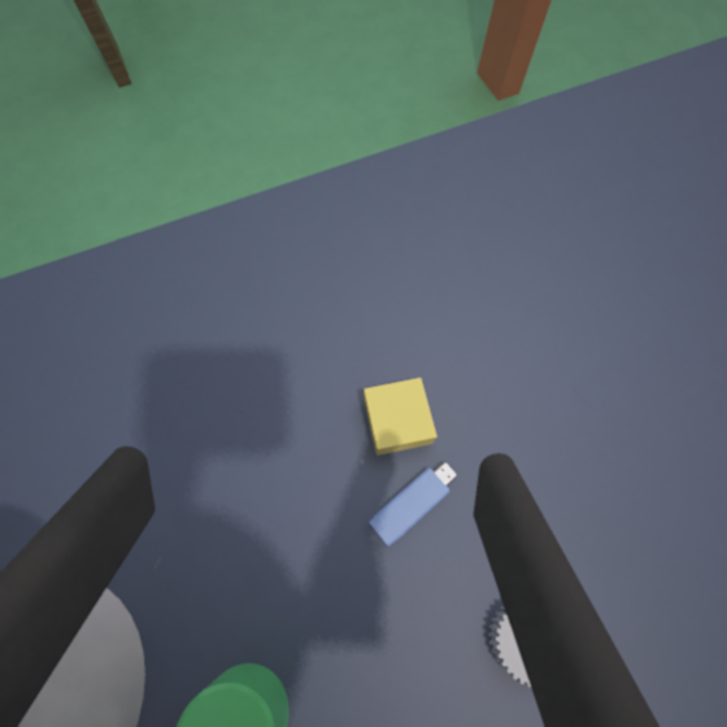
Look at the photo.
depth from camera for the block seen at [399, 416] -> 19.8 cm
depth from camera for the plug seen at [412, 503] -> 19.2 cm
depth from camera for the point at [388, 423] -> 19.7 cm
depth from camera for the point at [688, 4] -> 146.2 cm
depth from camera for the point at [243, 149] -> 122.3 cm
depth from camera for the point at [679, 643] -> 17.8 cm
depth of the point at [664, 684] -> 17.3 cm
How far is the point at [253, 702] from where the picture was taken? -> 14.5 cm
